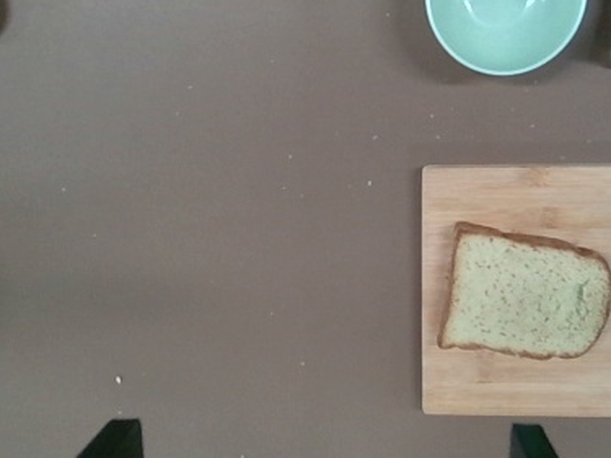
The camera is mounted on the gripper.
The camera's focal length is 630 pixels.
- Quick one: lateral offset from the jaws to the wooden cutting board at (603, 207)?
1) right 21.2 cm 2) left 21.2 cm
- 1
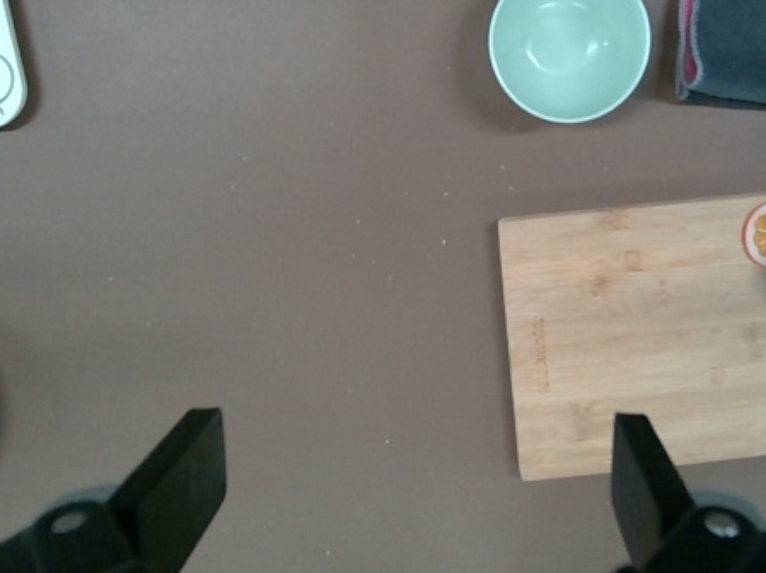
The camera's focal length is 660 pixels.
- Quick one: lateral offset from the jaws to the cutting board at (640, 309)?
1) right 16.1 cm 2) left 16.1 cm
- 1
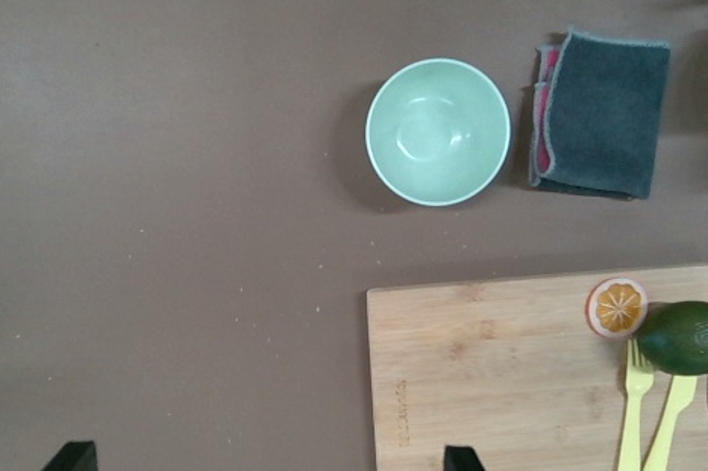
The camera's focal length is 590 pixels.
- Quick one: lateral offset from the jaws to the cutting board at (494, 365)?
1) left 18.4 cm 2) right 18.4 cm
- 2
